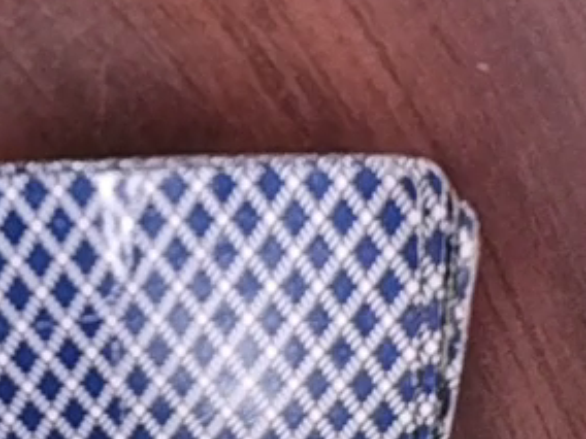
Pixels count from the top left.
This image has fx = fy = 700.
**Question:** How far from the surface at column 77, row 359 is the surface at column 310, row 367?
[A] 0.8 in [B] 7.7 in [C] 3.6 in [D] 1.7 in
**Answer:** [A]

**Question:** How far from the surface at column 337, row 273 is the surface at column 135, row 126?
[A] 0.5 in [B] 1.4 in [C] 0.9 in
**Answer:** [B]

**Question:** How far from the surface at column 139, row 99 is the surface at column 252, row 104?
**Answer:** 0.5 in

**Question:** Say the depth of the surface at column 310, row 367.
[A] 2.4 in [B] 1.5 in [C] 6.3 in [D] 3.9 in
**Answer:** [A]

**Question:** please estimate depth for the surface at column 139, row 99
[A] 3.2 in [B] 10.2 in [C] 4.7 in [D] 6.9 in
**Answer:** [A]

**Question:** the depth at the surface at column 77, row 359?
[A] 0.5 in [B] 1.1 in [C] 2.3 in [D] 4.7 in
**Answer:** [C]

